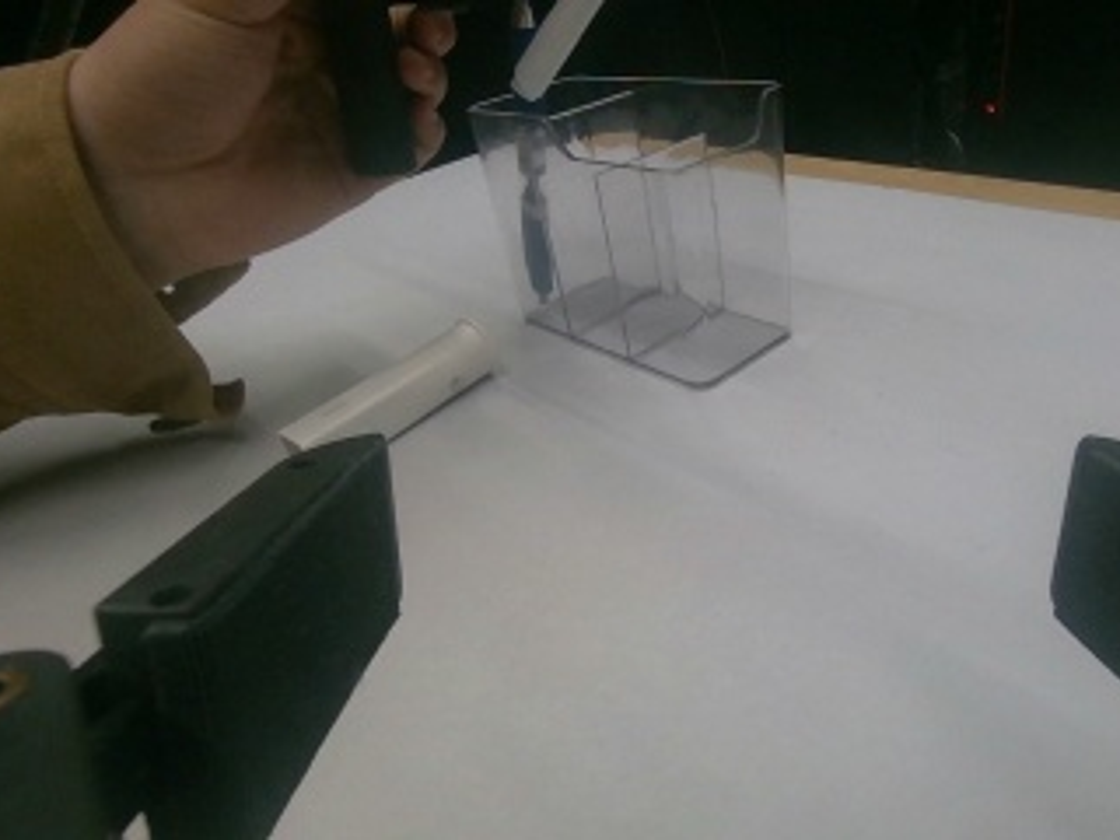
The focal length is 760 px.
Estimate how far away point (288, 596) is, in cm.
6.8
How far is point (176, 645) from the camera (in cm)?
5.5
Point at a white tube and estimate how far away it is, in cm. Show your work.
Position in the image: (390, 400)
Edges: (375, 377), (404, 425)
Size in pixels = sqrt((404 - 375)**2 + (425 - 377)**2) = 56 px
Actual size ~ 2.2 cm
Distance = focal length * actual size / size in pixels = 760 * 2.2 / 56 = 29.9 cm
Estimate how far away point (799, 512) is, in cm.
23.0
